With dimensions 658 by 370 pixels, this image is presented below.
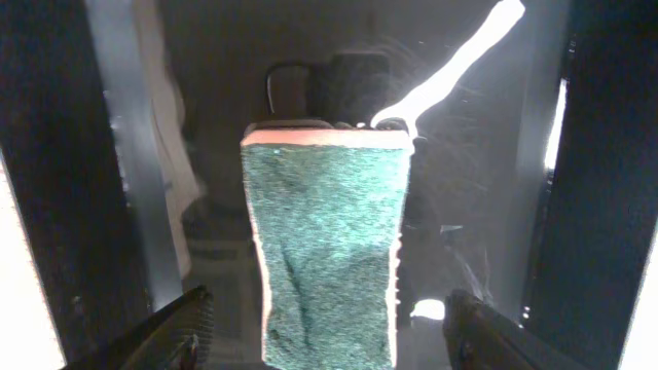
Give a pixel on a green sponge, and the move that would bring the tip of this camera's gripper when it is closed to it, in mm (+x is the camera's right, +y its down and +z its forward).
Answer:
[329, 236], offset (1, -17, 16)

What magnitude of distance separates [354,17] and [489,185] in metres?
0.082

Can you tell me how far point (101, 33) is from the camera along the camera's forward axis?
0.402 ft

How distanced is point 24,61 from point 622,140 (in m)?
0.181

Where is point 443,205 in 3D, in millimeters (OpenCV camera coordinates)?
(46, 8, 136)

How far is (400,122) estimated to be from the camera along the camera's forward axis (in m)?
0.128

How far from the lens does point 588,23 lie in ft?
0.348

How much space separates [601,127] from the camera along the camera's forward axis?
103mm

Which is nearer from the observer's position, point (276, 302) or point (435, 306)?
point (276, 302)

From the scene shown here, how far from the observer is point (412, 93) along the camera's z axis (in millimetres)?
124

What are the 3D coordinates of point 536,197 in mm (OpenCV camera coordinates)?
(82, 5, 132)

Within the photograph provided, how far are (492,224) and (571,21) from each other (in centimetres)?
7.7

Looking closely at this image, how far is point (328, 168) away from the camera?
0.344 feet

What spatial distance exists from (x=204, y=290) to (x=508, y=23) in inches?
5.16

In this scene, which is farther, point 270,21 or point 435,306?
point 435,306

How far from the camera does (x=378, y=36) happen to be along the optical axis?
4.70 inches

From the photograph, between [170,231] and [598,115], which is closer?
[598,115]

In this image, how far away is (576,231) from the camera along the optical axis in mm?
116
